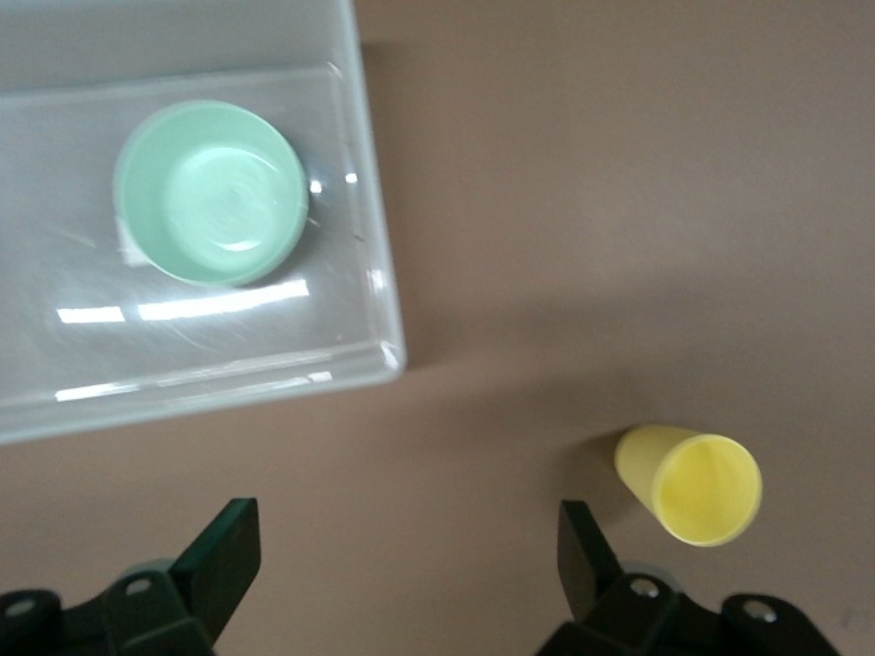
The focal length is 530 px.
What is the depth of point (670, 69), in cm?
42.4
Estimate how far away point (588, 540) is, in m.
0.13
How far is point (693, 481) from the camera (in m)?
0.41
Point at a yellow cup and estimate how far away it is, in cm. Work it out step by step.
Location: (693, 479)
Edge pixels: (676, 537), (696, 432)
Apparent size = √((696 − 676)² + (537 − 432)²) = 107 px
Real size ≈ 7.5 cm
Depth = focal length × real size ÷ apparent size = 530 × 7.5 ÷ 107 = 37.1 cm
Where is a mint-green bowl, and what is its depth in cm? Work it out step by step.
Location: (208, 185)
Edge pixels: (210, 101), (210, 284)
Apparent size = 284 − 101 = 183 px
Real size ≈ 12.4 cm
Depth = focal length × real size ÷ apparent size = 530 × 12.4 ÷ 183 = 35.9 cm
